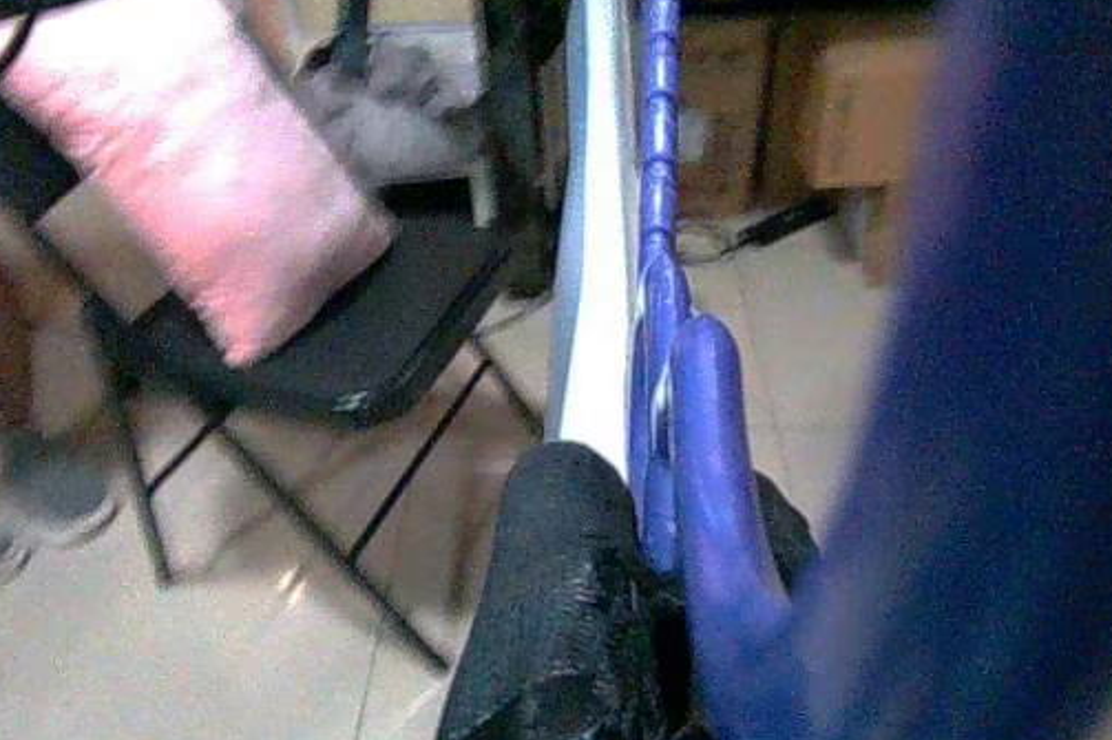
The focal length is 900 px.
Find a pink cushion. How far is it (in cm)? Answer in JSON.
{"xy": [144, 85], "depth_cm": 78.8}
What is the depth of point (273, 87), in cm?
88.9
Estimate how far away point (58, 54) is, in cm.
75.6
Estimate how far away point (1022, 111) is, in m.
0.062
